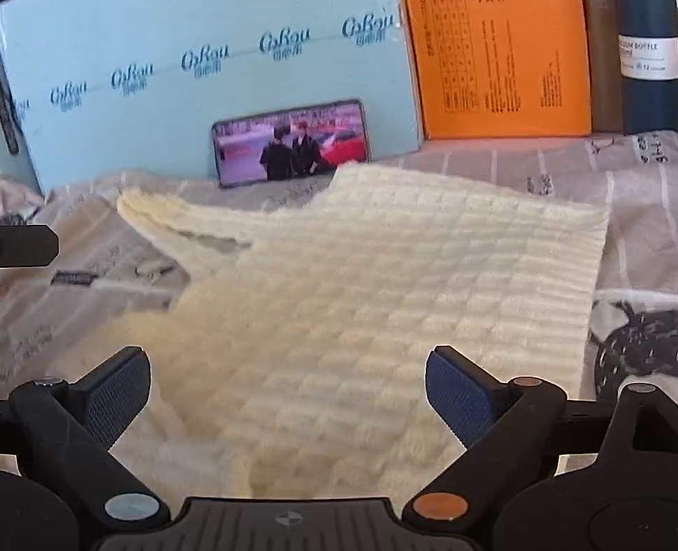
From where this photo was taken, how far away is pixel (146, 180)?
Pixel (146, 180) has a depth from the camera of 54.3 centimetres.

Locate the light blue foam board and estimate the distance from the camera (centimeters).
(196, 43), 49.6 centimetres

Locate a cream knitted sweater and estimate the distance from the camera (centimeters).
(374, 294), 27.9 centimetres

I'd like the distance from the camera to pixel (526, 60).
The depth at pixel (526, 60) is 50.9 centimetres.

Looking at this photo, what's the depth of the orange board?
Measured from the camera, the orange board is 49.2 centimetres away.

